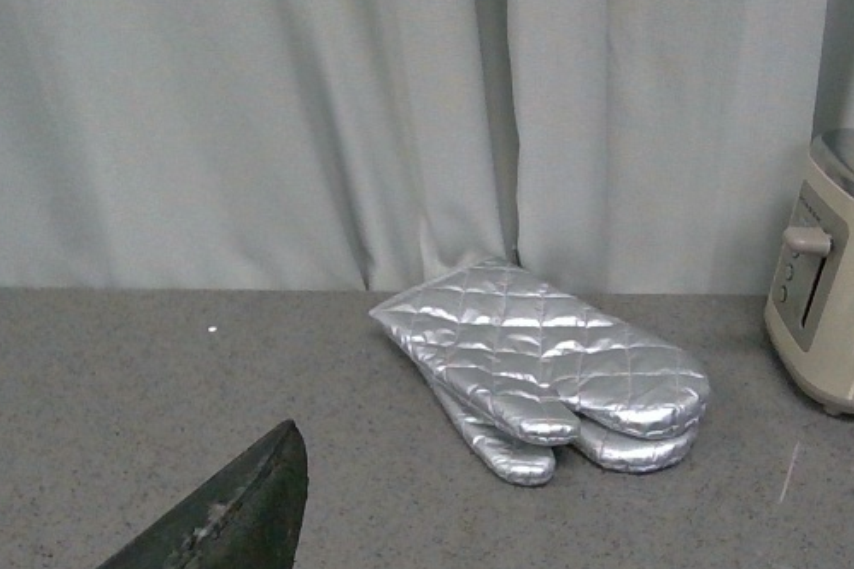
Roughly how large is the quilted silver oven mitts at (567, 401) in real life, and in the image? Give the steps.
True span ≈ 27.9 cm
Edge pixels: (378, 306), (681, 459)
Span in the image = √((681 - 378)² + (459 - 306)²) = 339 px
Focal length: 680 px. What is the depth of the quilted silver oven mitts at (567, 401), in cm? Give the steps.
Depth = focal length × true span / span in the image = 680 × 27.9 / 339 = 56.0 cm
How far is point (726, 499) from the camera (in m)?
0.464
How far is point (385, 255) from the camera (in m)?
0.668
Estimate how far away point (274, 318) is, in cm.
63.5
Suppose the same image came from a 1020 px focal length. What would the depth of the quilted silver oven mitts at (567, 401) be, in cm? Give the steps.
Depth = focal length × true span / span in the image = 1020 × 27.9 / 339 = 83.9 cm
